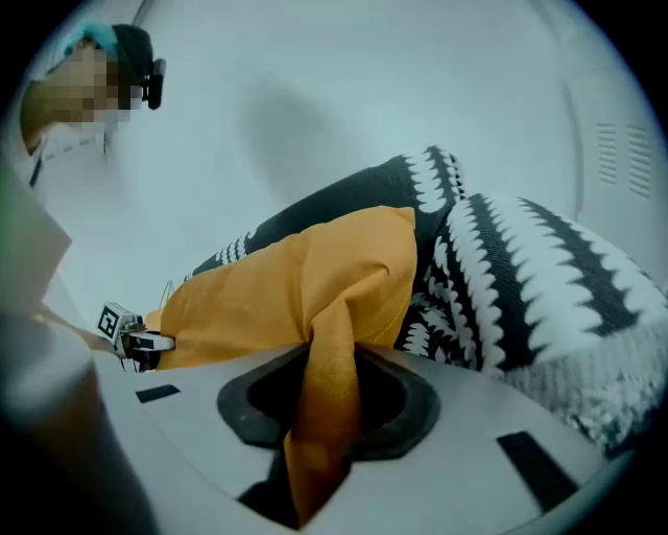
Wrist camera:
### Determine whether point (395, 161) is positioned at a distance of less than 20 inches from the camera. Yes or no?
Yes.

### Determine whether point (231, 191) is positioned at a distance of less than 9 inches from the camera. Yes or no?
No.

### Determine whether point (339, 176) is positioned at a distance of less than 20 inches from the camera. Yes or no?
Yes.

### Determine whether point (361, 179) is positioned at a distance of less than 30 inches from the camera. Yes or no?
Yes.

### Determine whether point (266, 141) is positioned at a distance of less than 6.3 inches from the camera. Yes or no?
No.

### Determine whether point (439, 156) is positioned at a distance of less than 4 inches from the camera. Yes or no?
No.

